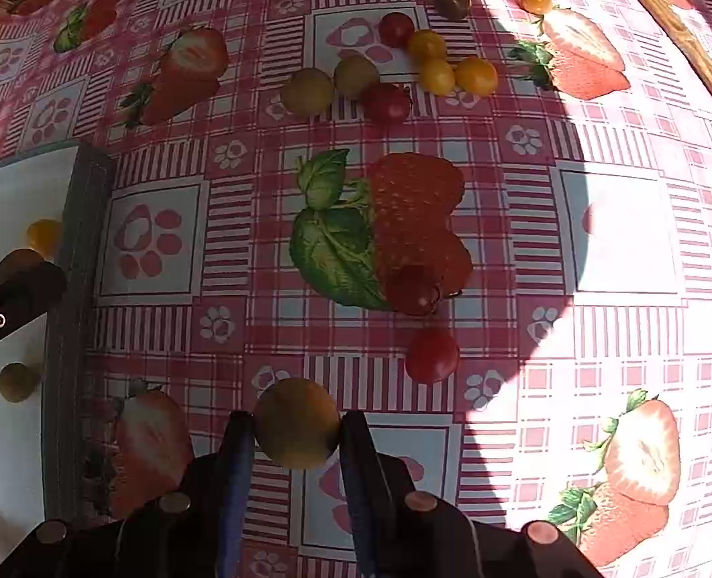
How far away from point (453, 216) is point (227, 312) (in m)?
0.117

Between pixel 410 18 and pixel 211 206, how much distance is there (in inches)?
6.08

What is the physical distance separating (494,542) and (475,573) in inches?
0.67

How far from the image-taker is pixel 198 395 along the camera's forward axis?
0.611ft

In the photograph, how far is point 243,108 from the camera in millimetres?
214

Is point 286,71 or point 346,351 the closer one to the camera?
point 346,351

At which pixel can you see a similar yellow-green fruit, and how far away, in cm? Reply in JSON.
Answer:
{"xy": [296, 422], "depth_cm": 10.6}

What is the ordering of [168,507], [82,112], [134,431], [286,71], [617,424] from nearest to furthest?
[168,507] < [617,424] < [134,431] < [286,71] < [82,112]

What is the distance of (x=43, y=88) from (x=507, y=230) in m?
0.378

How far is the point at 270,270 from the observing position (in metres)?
0.193

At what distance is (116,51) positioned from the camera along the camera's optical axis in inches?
9.68

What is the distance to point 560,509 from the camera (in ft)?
0.509

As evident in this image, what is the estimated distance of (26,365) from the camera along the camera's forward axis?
19.8 centimetres

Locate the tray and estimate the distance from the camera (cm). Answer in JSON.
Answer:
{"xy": [84, 212], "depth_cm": 19.5}

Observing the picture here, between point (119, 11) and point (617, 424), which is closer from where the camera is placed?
point (617, 424)

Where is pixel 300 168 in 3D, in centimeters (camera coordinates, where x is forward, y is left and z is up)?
(20.2, 2.7, 6.1)

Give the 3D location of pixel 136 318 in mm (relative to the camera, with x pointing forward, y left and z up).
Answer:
(197, 116, -15)

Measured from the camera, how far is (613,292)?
0.171 m

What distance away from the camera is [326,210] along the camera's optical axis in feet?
0.641
